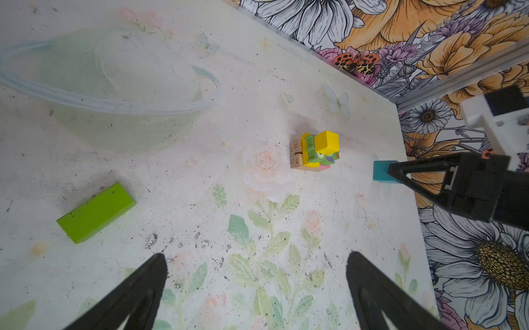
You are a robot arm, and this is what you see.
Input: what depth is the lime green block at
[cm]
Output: Around 20.0cm.
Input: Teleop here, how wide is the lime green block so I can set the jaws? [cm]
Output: Around 3.2cm.
